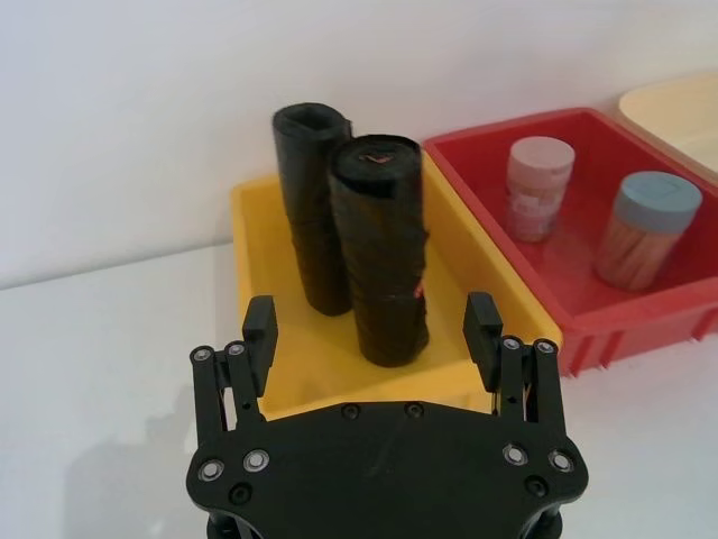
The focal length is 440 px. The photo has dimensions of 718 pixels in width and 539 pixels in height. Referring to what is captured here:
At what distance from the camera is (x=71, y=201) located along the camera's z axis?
0.348 m

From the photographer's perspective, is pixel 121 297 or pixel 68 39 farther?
pixel 121 297

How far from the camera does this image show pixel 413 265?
25.6cm

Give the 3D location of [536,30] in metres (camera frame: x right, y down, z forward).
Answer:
(0.159, -0.214, 0.390)

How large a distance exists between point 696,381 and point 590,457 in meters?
0.107

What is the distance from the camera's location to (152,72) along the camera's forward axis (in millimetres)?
312

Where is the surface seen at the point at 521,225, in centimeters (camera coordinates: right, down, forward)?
(15.1, -4.2, 40.8)

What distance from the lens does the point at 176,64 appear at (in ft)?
1.031

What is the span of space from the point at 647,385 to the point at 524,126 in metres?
0.264

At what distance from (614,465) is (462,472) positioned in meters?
0.225

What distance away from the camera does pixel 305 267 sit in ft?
1.085

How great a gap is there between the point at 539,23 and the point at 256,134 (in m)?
0.267

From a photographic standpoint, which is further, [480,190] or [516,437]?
[480,190]

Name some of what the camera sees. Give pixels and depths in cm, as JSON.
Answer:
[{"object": "garbage bag", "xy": [381, 253], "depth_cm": 24.3}, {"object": "yellow bin", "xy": [458, 247], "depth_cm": 35.8}]

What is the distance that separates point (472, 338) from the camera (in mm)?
164

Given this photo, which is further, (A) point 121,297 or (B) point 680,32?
(B) point 680,32

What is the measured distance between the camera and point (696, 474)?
0.265 meters

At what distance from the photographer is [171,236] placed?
1.317 ft
